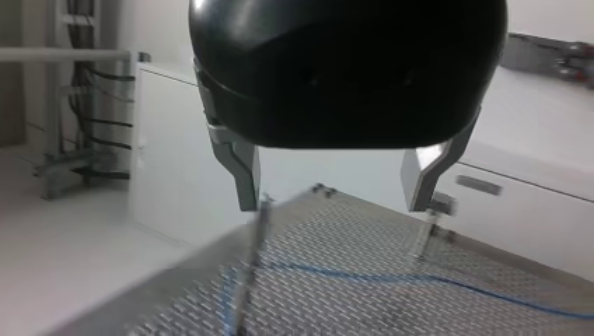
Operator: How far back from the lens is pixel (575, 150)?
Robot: 127 centimeters
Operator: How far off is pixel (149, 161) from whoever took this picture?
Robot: 175 centimeters
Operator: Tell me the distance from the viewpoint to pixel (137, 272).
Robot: 159 centimeters
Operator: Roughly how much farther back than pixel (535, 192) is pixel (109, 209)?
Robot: 87 centimeters
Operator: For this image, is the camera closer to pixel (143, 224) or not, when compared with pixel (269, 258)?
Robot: no
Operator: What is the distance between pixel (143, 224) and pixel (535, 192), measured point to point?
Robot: 151 centimeters
